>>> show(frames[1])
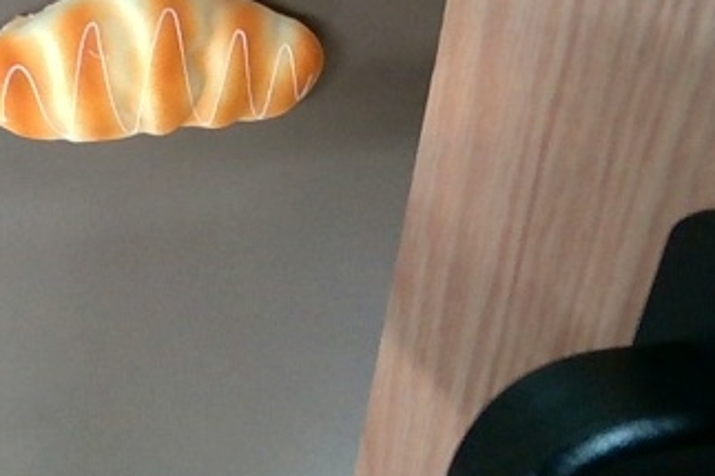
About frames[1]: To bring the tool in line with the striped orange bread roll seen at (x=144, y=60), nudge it left.
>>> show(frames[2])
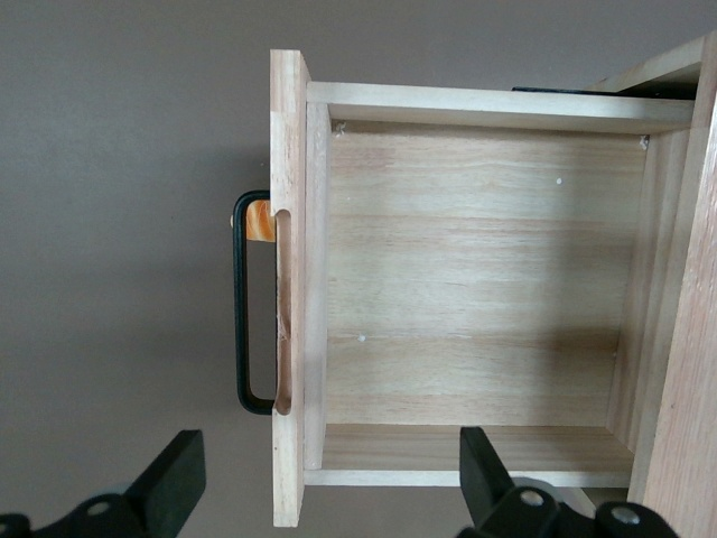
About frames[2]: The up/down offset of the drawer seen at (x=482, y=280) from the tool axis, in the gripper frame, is 0.5 inches up.
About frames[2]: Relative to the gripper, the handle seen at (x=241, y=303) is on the left.
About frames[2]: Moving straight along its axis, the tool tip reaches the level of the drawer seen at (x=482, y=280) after 8.3 inches.
